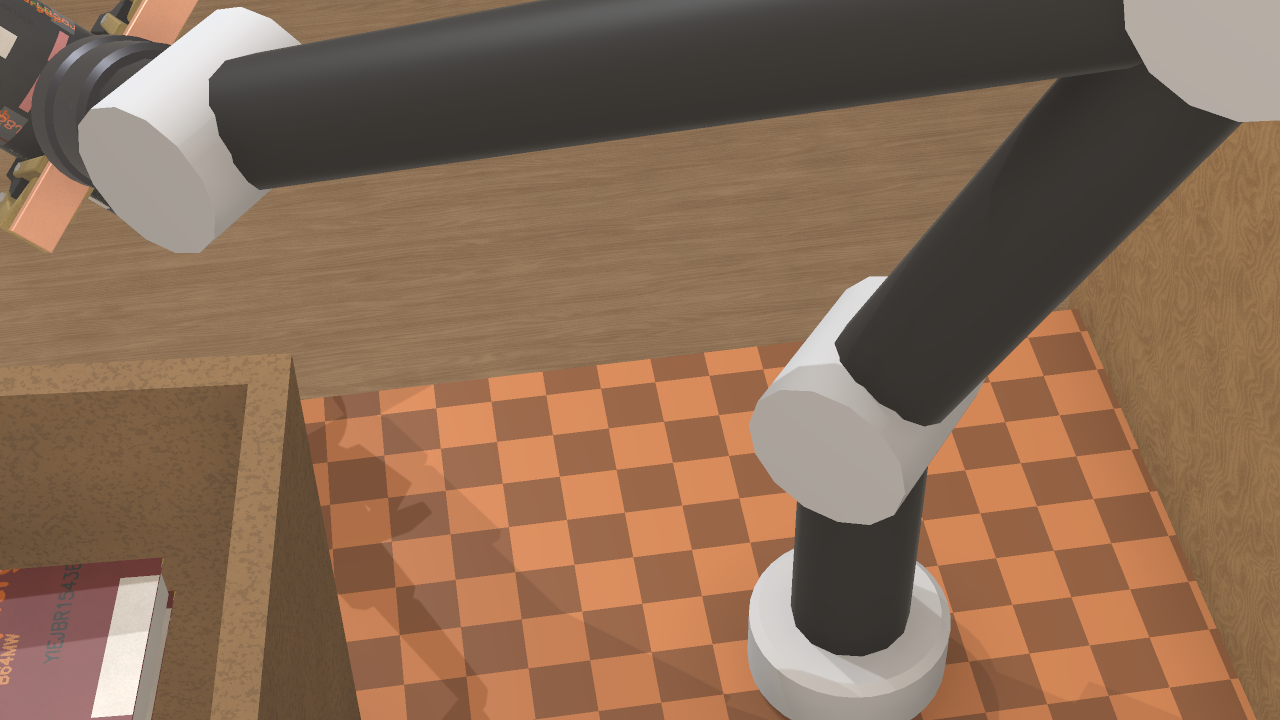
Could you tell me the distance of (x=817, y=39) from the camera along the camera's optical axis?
0.613m

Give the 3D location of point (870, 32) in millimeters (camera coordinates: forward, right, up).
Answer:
(604, 67, 96)

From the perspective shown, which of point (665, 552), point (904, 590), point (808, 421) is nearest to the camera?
point (808, 421)

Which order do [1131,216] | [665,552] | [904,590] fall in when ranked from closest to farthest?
[1131,216], [904,590], [665,552]

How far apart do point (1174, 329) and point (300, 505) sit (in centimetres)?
40.4

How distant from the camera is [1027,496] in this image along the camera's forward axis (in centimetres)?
95.2

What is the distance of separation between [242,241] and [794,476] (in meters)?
1.494

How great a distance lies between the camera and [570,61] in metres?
0.657

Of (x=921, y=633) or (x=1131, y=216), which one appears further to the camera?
(x=921, y=633)

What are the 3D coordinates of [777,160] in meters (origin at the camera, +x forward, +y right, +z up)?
(2.257, 0.150, 0.217)

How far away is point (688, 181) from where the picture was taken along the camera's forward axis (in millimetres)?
2235

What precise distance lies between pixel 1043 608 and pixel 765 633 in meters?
0.135

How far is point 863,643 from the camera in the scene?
841 millimetres

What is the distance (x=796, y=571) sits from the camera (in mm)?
840

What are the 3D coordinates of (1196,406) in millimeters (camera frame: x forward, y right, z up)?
(891, 239, -20)

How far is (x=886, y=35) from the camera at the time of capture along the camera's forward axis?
0.603m

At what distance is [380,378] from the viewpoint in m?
2.032

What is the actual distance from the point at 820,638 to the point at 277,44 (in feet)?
1.052

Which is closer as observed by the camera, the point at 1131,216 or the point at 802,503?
the point at 1131,216

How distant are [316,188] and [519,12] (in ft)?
5.216

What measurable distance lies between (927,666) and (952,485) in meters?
0.133

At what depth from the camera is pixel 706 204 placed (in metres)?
2.208
